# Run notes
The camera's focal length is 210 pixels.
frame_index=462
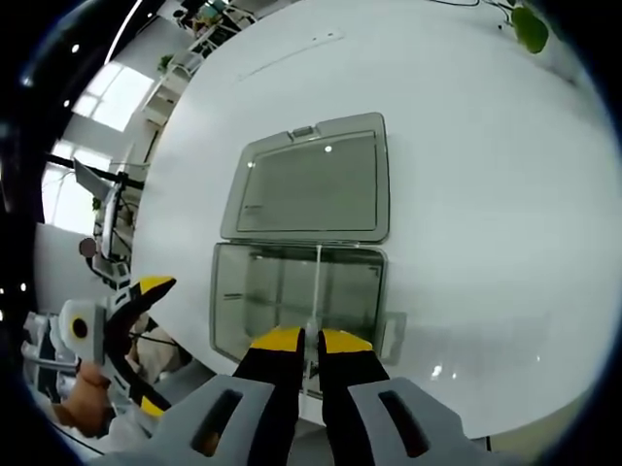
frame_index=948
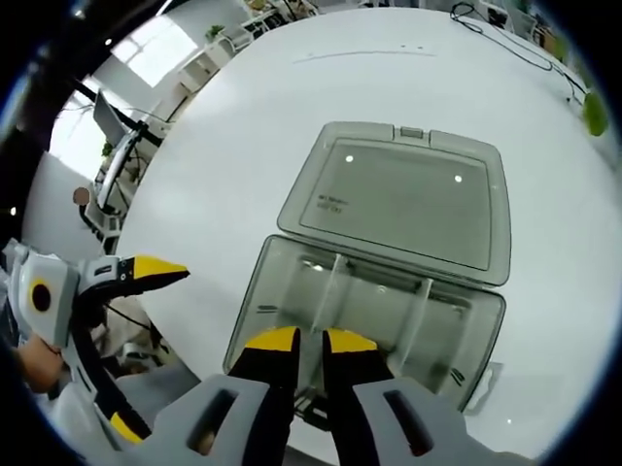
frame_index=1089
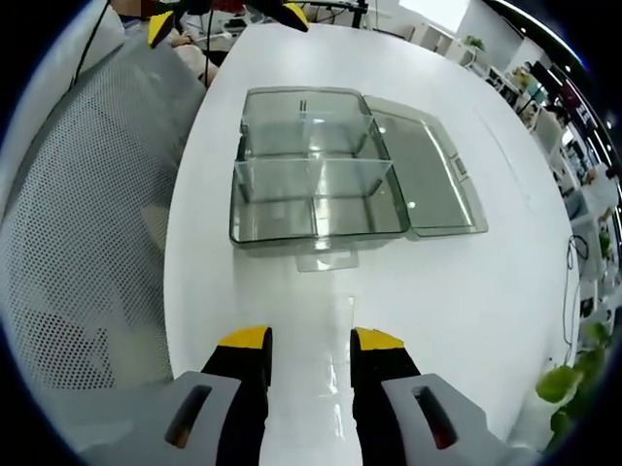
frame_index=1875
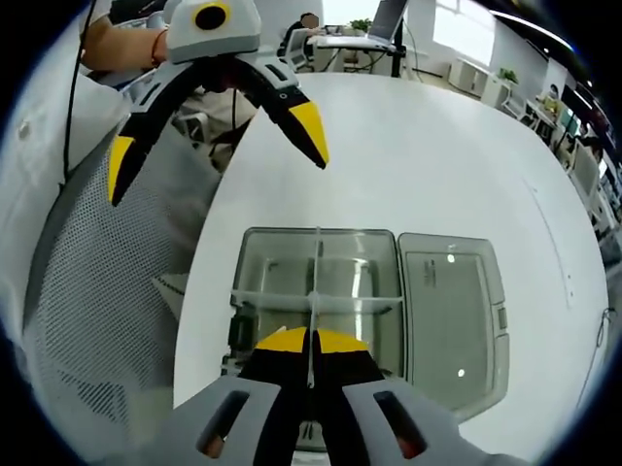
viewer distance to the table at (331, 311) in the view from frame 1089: 6.0 in.
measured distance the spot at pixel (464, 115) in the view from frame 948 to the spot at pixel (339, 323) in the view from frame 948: 10.2 in.
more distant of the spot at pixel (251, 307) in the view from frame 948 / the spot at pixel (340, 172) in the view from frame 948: The spot at pixel (340, 172) in the view from frame 948.
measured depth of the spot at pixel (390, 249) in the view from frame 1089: 6.8 in.
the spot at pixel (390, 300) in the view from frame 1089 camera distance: 6.2 in.
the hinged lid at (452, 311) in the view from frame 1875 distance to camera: 5.3 in.
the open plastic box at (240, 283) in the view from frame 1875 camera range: 5.5 in.
